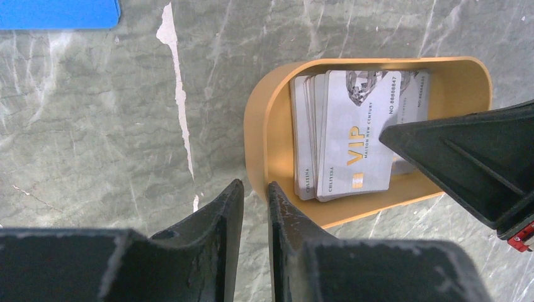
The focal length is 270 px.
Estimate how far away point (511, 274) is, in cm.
39.5
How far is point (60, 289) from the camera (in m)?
0.030
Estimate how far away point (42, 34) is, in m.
0.128
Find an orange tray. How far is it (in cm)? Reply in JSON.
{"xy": [460, 82], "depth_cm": 21.3}
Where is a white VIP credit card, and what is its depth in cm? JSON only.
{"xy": [362, 92], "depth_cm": 17.5}
